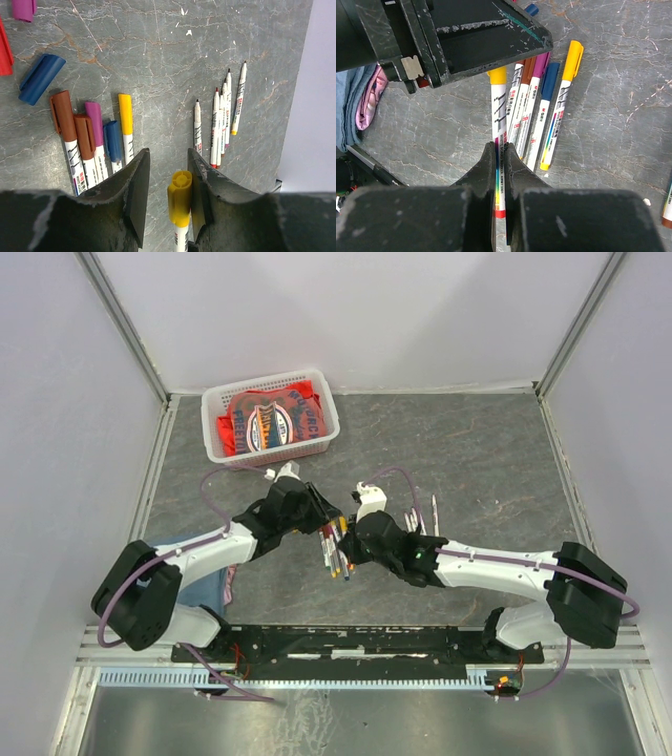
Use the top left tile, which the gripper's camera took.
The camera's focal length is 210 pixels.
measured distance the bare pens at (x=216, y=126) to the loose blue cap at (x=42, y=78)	247 millimetres
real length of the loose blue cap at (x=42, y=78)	40 millimetres
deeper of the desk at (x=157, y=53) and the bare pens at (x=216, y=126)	the bare pens
